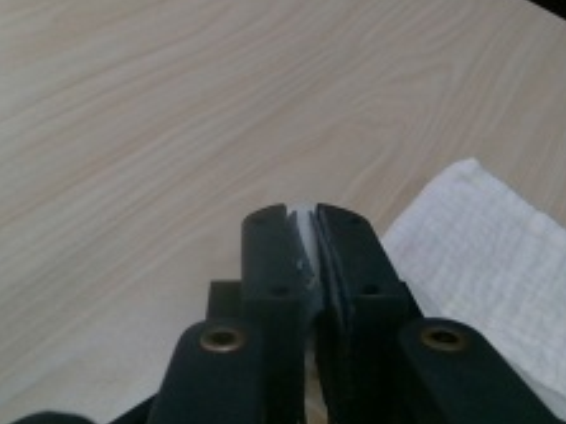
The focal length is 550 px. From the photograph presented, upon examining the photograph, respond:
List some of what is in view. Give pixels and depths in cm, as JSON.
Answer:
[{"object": "cloth", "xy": [524, 293], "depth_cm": 26.0}]

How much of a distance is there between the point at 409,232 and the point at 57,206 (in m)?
0.161

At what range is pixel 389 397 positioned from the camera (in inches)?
3.07

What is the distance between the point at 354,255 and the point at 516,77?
0.383 metres

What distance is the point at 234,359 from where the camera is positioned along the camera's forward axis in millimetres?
68

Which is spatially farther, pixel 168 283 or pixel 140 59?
pixel 140 59

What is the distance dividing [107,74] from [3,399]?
7.09 inches

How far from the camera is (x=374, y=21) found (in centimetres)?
41.7

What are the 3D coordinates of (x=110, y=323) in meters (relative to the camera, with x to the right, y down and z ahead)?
(-0.064, 0.042, 0.201)

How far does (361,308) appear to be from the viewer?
7.8cm

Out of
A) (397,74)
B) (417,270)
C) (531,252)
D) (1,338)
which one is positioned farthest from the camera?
(397,74)

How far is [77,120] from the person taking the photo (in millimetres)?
263

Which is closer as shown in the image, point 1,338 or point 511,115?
point 1,338

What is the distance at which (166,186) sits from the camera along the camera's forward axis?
252 mm

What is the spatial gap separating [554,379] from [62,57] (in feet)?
0.928

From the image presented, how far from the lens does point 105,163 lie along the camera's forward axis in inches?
9.85

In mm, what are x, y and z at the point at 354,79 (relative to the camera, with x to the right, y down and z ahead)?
(45, -84, 356)

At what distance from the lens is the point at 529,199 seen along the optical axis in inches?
12.72
